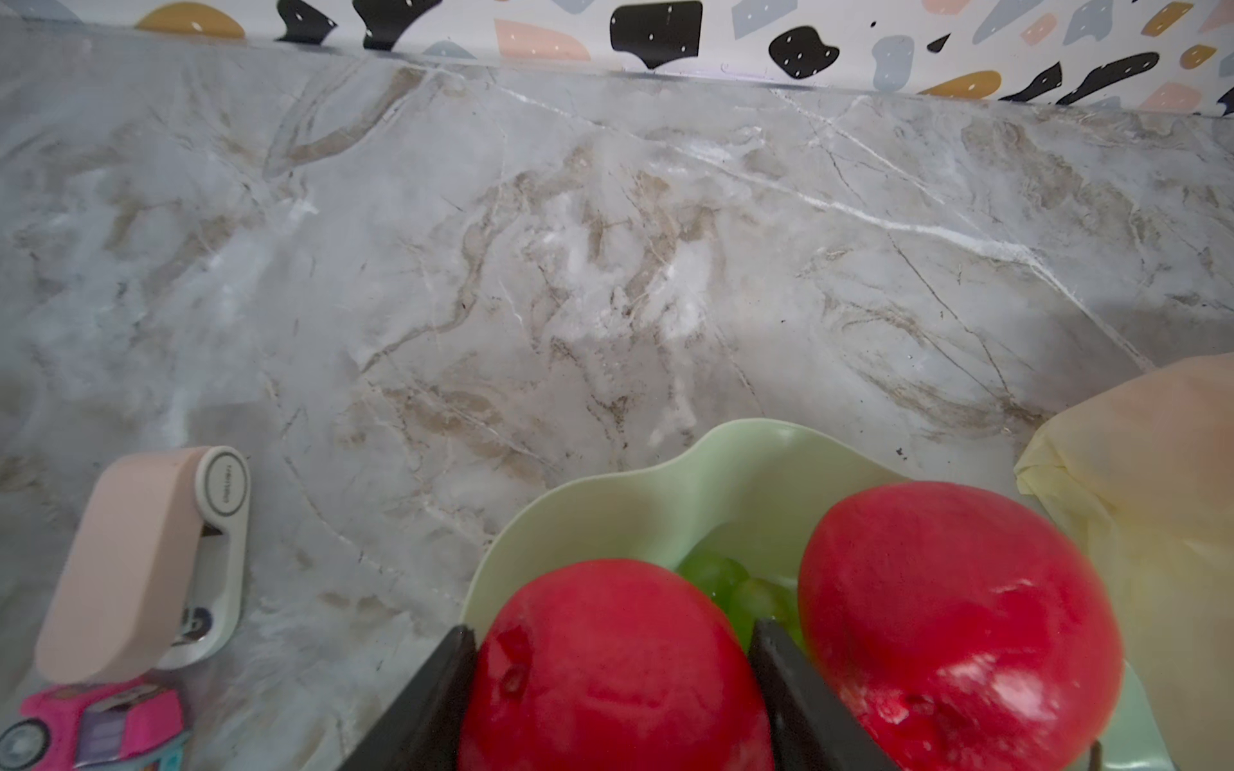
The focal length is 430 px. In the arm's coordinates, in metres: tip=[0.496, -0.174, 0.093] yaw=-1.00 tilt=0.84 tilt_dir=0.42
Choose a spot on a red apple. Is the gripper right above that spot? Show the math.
Red apple: at (615, 673)
Spot straight below the gripper: (610, 645)
Offset right in the image ≈ -0.004 m
Offset up in the image ≈ 0.000 m
Image right, in the arm's axes = (cos(yaw), sin(yaw)) = (cos(-1.00), sin(-1.00)) = (0.540, -0.841)
Image up, in the arm's axes = (-sin(yaw), cos(yaw)) = (0.841, 0.540)
Move = offset right × image right + offset up × image up = -0.004 × (0.540, -0.841) + 0.000 × (0.841, 0.540) = (-0.002, 0.003) m
Goal = tip + move = (0.496, -0.174) + (-0.002, 0.003) = (0.494, -0.171) m
Length of the move = √((-0.002)² + 0.003²) = 0.004 m
Lined up (within 0.02 m)? 0.004 < 0.02, so yes
